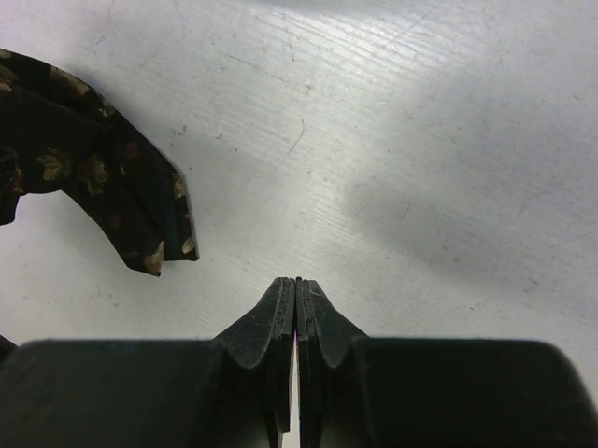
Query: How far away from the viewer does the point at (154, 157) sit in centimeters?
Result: 22.3 cm
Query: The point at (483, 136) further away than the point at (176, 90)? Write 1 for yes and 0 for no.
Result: 0
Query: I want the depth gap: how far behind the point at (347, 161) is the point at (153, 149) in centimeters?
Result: 3.3 cm
